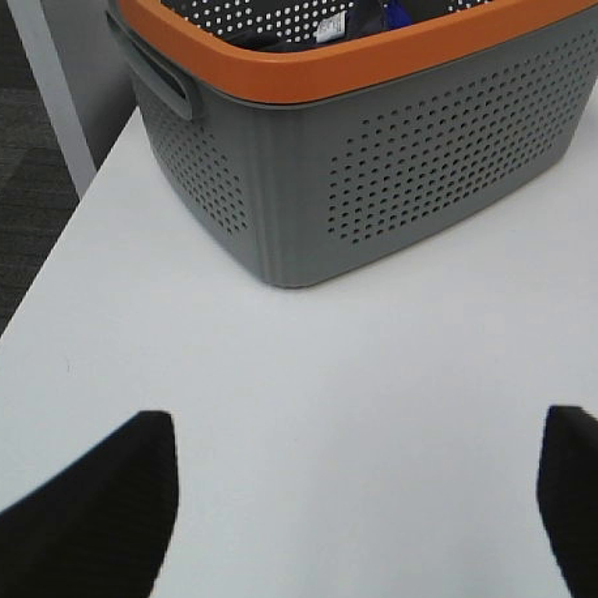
wrist-cam fingertip alignment to the basket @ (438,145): Right: 6.1cm; up: 0.5cm.
the basket approach depth from the jaw tips: 34.4cm.
